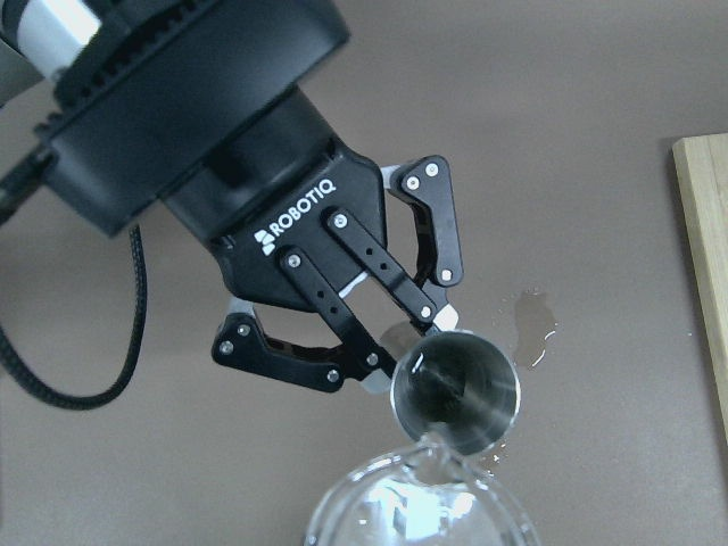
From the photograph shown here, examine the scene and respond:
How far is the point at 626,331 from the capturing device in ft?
1.368

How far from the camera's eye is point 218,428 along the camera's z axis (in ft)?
1.366

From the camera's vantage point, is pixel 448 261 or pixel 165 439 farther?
pixel 165 439

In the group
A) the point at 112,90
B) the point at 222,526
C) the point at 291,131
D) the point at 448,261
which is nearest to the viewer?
the point at 112,90

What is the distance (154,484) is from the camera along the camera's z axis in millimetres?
412

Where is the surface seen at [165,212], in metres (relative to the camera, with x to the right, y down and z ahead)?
(-0.167, -0.050, 0.440)

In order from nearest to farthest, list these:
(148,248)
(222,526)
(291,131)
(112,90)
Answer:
(112,90), (291,131), (222,526), (148,248)

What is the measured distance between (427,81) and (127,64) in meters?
0.350

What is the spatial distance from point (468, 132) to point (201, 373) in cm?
29.5

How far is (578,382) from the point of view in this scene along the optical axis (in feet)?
1.355

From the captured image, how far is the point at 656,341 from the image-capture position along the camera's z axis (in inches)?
16.35

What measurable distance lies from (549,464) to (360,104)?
0.330 meters

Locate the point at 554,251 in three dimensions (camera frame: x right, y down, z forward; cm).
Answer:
(15.3, -1.6, 42.7)

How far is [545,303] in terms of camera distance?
0.422 meters

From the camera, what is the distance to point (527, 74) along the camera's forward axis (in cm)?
44.7

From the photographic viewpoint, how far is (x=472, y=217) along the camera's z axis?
17.03 inches

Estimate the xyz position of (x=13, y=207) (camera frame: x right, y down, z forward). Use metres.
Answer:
(-0.098, -0.018, 0.146)

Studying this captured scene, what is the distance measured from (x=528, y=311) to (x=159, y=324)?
0.978 ft

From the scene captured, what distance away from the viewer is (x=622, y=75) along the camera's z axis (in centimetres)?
44.4

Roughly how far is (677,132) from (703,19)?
10.6cm

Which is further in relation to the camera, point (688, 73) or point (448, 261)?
point (688, 73)

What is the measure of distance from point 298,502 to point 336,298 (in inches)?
9.65

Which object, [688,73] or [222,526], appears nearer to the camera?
[222,526]
